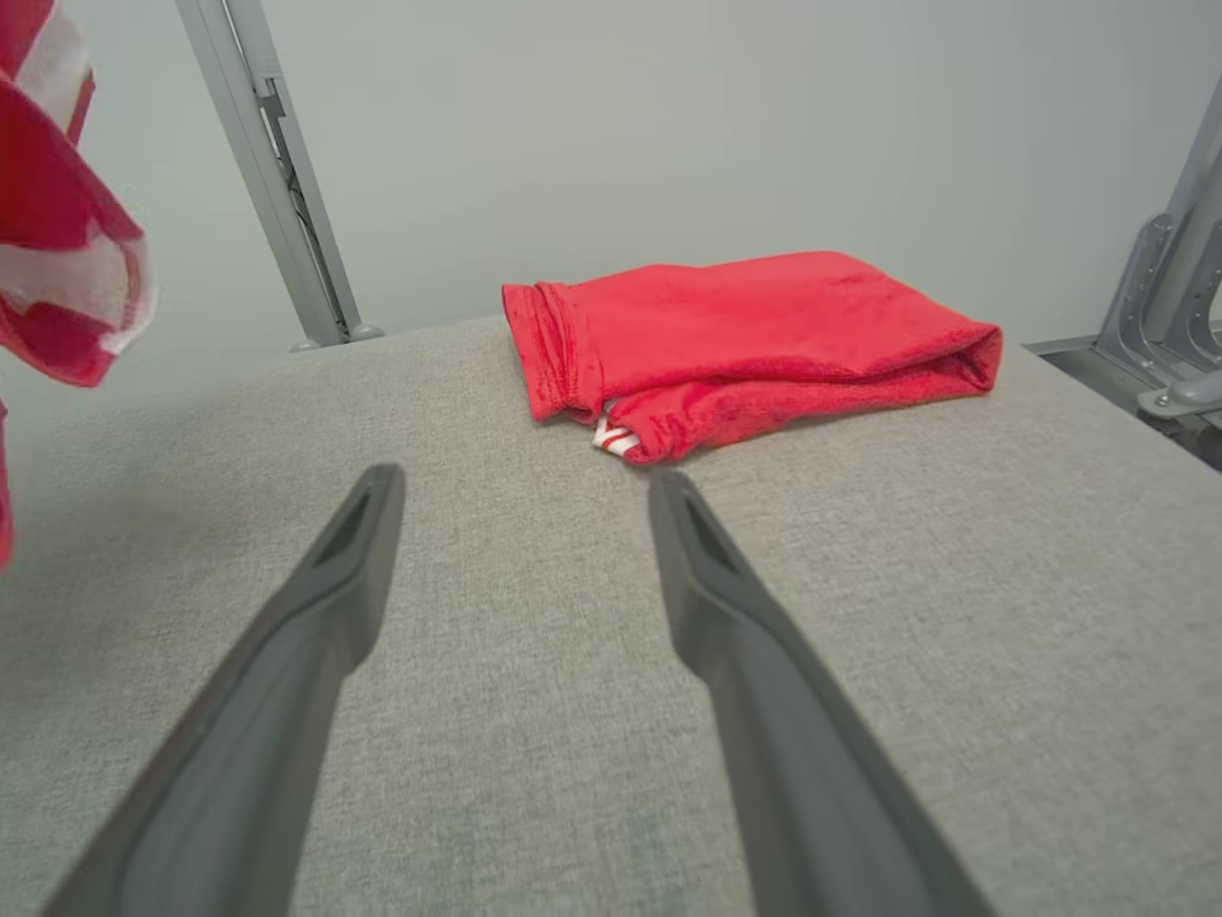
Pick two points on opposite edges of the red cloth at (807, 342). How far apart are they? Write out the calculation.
True span ≈ 20.8 cm
Edges: (526, 381), (969, 320)
Span in the image = √((969 − 526)² + (381 − 320)²) = 447 px
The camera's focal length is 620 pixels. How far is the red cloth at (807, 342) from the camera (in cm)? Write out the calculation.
Distance from the camera = focal length × true span ÷ span in the image = 620 × 20.8 ÷ 447 = 28.9 cm
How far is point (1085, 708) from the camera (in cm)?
16.4
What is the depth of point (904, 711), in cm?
17.3
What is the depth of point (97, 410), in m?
0.38
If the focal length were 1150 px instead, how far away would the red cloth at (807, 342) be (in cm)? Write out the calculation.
Distance from the camera = focal length × true span ÷ span in the image = 1150 × 20.8 ÷ 447 = 53.5 cm
